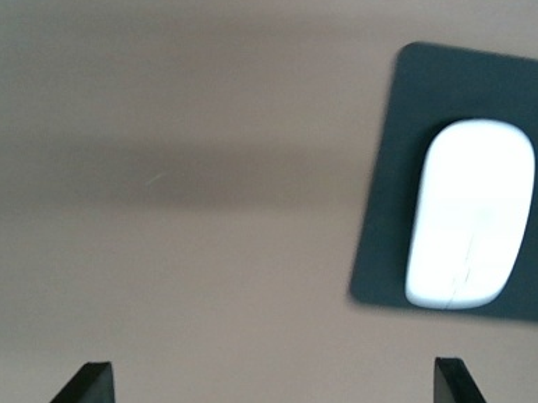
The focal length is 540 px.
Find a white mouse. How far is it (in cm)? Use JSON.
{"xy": [475, 193], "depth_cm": 28.0}
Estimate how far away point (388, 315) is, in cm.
33.8
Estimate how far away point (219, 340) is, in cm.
34.2
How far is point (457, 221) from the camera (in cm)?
28.6
